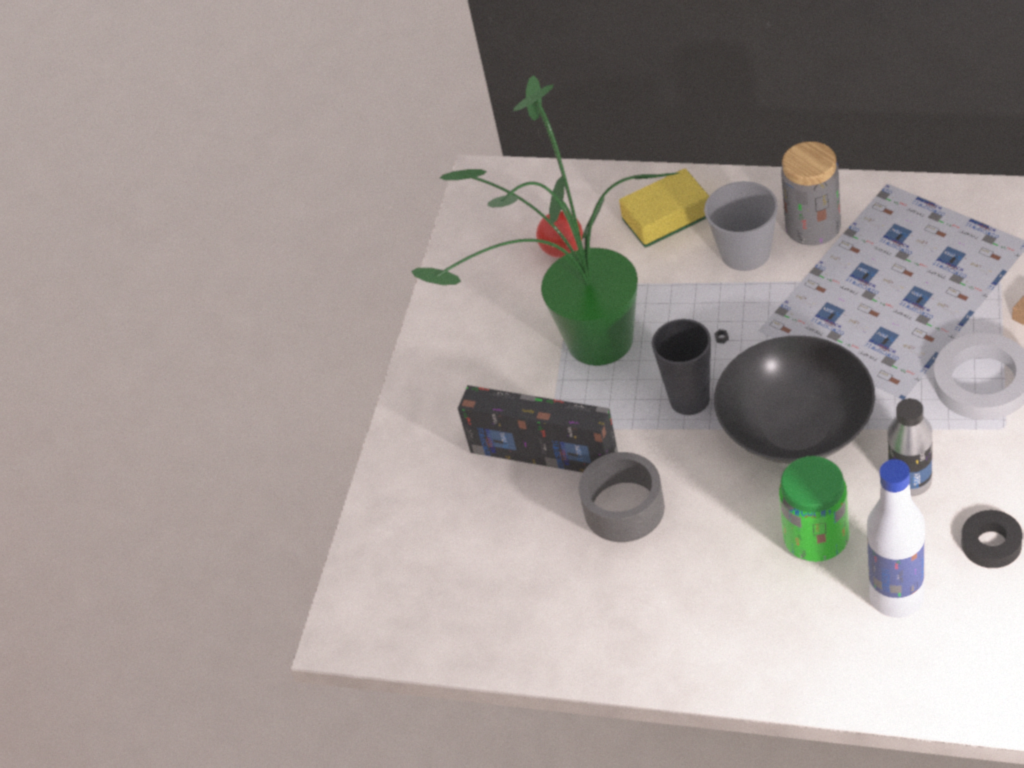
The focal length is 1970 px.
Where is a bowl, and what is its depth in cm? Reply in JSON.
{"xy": [794, 398], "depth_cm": 237.3}
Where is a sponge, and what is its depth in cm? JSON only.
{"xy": [664, 207], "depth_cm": 256.2}
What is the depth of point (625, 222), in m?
2.604
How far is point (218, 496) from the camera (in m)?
3.567
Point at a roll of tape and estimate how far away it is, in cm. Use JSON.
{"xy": [615, 474], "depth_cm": 232.5}
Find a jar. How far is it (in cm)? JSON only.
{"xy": [814, 509], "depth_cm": 214.6}
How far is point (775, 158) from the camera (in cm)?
289.2
